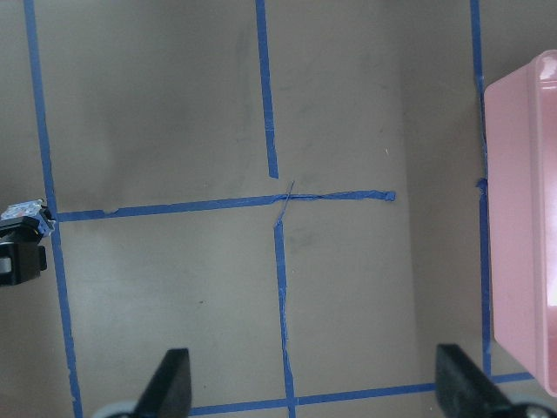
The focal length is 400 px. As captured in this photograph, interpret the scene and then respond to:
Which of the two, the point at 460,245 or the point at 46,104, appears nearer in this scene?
the point at 46,104

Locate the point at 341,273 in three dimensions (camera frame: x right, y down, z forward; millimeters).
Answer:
(71, 72, 461)

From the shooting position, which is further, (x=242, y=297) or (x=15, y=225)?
(x=242, y=297)

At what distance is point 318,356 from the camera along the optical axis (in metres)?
0.468

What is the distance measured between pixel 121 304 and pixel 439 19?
0.472 meters

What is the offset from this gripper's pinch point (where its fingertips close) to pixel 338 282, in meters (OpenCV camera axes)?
(0.055, 0.024, 0.301)

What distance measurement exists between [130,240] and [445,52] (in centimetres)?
40.3

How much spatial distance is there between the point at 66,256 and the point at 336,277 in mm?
301

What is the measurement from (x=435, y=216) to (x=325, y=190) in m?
0.129

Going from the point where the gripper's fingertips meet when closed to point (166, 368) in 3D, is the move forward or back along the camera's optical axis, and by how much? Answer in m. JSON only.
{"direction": "back", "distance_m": 0.032}

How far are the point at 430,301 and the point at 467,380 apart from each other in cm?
37.2

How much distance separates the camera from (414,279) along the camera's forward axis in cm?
46.5

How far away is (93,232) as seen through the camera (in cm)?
44.3

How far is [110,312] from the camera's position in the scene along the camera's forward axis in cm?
45.2

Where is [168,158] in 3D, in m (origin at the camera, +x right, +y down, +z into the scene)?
(-0.121, -0.056, 0.440)

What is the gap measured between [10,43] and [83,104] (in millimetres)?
98

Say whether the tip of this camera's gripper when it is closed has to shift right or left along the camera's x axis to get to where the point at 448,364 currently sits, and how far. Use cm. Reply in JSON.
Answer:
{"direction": "right", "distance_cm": 4.4}

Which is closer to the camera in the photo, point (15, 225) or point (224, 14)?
point (15, 225)

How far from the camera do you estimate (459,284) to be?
18.44 inches

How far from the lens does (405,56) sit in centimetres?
44.2

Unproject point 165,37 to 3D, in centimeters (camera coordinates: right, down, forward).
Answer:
(-12.1, -18.3, 42.9)

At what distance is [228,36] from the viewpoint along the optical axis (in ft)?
1.416

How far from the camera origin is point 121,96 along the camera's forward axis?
432 mm

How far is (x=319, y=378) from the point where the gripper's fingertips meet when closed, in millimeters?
340

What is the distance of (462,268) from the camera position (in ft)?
1.532
